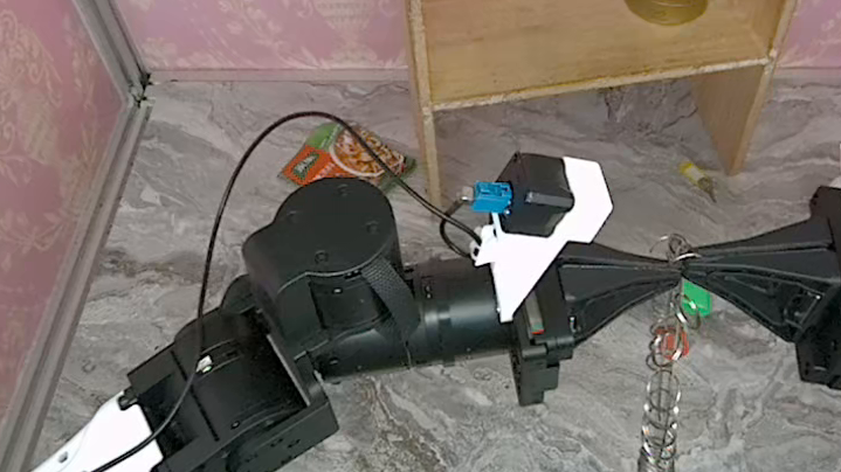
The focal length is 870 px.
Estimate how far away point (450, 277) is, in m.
0.465
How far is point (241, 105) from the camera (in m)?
1.209
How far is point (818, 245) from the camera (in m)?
0.474
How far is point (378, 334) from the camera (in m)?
0.453
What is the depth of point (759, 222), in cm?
107.6
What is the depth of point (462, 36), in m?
0.980
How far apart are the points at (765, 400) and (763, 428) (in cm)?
3.3
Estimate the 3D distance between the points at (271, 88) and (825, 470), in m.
0.847
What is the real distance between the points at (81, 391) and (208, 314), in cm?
57.7
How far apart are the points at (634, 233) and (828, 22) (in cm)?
43.3
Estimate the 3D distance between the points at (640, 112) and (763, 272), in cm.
72.9
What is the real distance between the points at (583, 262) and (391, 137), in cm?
72.1
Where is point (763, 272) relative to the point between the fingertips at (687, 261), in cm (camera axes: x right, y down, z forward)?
3.8, 0.4, -1.7
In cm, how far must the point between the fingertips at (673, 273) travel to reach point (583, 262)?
6.0
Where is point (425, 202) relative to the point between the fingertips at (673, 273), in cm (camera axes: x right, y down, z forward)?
-13.5, -4.5, -8.1
